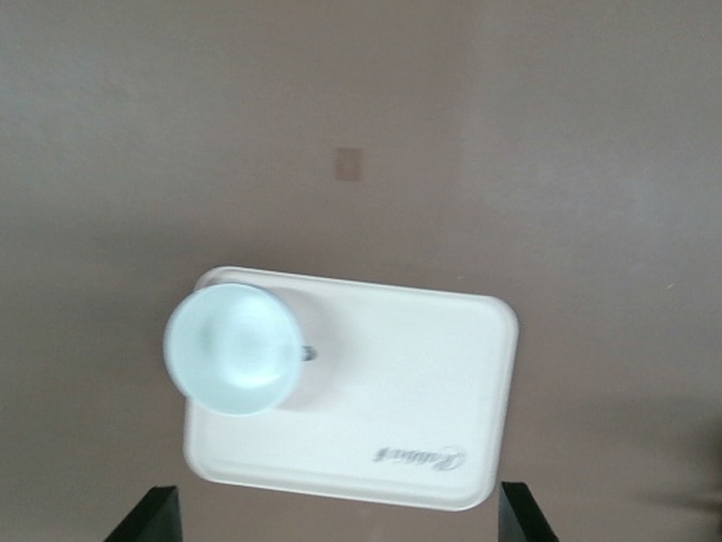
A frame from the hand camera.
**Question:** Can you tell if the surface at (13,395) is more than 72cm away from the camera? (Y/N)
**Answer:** N

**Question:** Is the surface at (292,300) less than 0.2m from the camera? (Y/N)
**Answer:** N

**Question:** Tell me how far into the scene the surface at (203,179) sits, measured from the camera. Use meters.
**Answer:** That's 0.510m.

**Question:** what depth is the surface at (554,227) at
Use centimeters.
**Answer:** That's 49.9cm.

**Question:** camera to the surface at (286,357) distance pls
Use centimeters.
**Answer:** Depth: 49.7cm.

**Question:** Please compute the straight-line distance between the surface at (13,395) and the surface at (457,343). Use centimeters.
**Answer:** It comes to 44.8cm.

